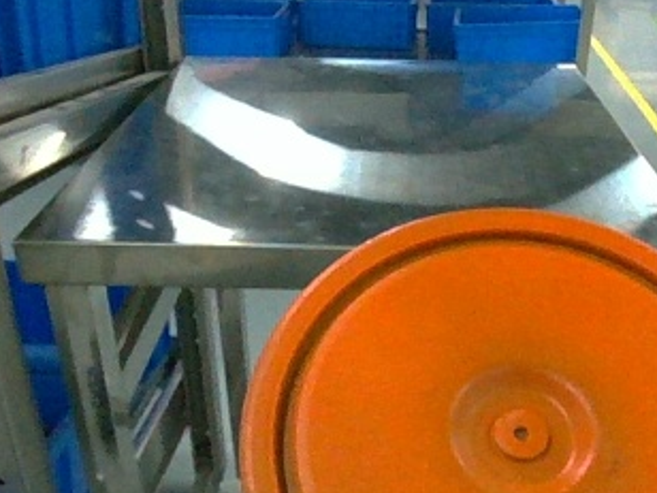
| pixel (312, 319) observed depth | 0.069 m |
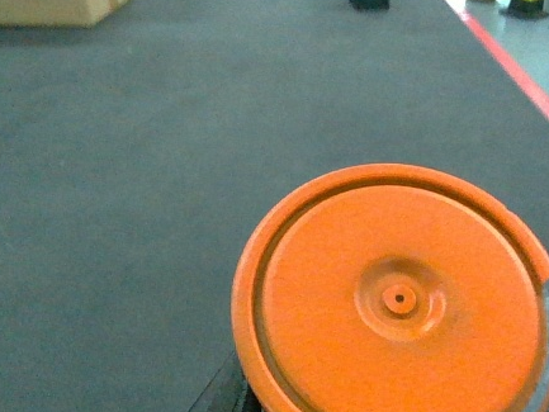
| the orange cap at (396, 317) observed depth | 0.065 m |
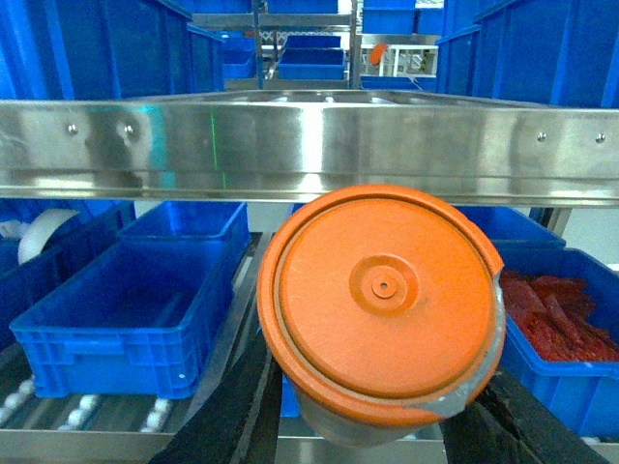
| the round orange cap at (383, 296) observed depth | 0.067 m |
